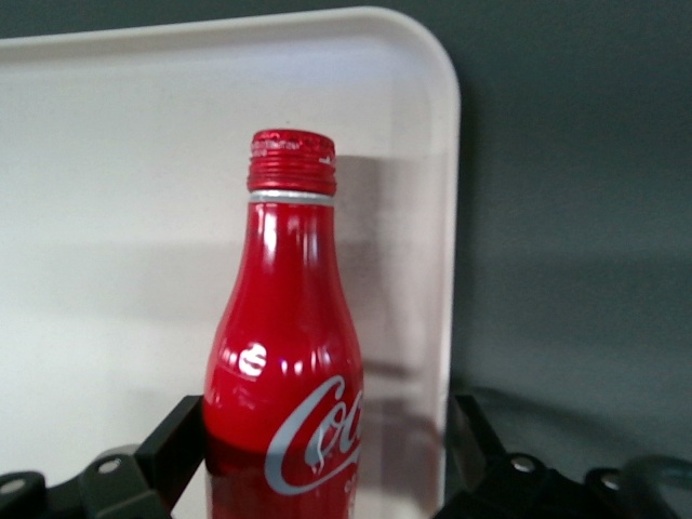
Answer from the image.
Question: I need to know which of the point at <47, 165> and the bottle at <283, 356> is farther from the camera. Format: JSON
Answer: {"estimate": "point at <47, 165>"}

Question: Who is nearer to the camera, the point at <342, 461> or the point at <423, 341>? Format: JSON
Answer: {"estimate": "point at <342, 461>"}

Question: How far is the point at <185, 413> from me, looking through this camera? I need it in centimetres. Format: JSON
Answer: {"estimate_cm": 12.6}

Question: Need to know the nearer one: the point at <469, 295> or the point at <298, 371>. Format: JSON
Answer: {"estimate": "point at <298, 371>"}

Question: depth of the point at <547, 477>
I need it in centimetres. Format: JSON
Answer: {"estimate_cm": 9.1}

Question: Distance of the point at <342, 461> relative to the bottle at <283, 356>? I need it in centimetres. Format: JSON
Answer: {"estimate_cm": 4.2}

